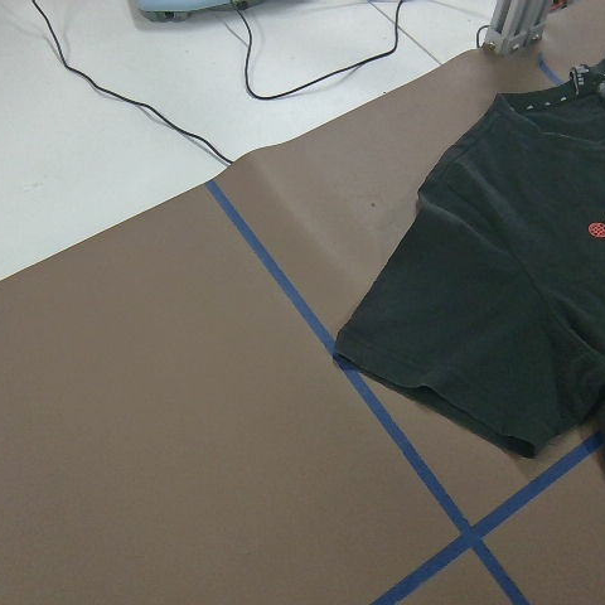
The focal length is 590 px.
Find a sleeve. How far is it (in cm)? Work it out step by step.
Position in the image: (453, 327)
Opposite edges: (384, 267), (581, 390)
Span in pixels = sqrt((581 - 384)^2 + (390 - 267)^2) = 232 px
Physical span ≈ 19.2 cm
Depth = focal length * physical span / span in pixels = 590 * 19.2 / 232 = 48.8 cm
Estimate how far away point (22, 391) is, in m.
0.48
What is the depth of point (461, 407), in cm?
47.1
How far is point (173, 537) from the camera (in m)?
0.43
